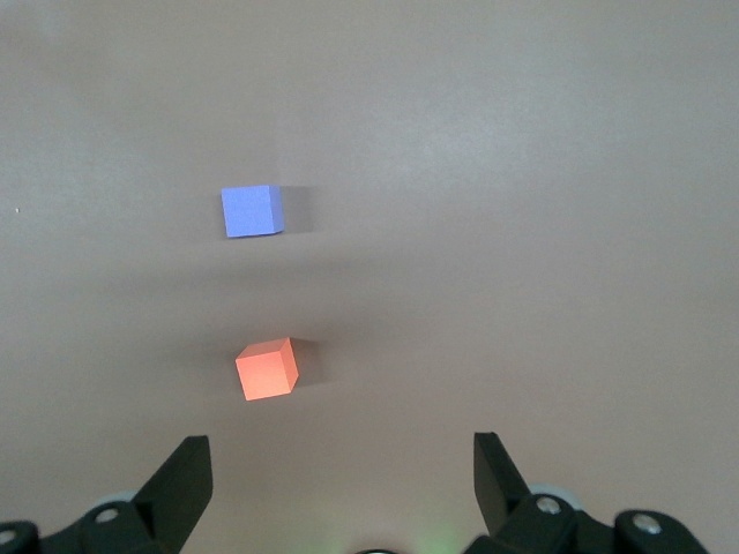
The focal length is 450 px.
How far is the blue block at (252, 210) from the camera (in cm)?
55.1
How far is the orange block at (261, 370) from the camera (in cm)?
58.7
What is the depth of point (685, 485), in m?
0.67
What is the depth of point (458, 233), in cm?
60.5
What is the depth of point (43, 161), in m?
0.60
